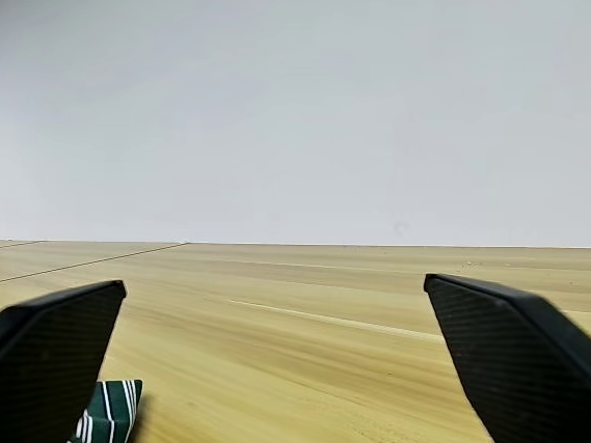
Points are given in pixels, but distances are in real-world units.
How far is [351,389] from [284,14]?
709 mm

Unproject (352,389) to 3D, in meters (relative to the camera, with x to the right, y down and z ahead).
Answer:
(0.044, 0.131, 0.237)

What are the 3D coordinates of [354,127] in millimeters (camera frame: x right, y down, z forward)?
(118, -187, 652)

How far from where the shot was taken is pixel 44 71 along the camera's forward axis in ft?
3.383

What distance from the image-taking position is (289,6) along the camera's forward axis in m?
0.670

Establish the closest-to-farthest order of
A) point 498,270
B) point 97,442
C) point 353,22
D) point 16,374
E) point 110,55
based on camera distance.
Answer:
point 16,374 < point 97,442 < point 498,270 < point 353,22 < point 110,55

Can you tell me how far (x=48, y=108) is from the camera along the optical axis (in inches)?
41.65

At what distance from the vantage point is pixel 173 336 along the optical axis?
1.162 feet

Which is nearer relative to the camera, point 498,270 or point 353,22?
point 498,270

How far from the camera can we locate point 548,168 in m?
0.514

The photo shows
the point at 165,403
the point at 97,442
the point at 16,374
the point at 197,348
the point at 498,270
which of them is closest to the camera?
the point at 16,374

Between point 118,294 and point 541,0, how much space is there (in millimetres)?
659

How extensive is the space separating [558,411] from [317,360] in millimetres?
252

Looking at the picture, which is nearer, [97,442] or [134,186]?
[97,442]

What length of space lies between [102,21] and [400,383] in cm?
113.4

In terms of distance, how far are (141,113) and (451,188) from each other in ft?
2.685

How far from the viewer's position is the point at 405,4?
0.557 m

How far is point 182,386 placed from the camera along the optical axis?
0.858 ft

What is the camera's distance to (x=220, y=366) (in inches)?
11.28

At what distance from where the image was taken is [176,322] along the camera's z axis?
1.290ft

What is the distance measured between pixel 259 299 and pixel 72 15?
1.058 m

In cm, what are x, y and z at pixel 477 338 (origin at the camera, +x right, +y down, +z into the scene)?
(4.2, 2.7, 7.2)
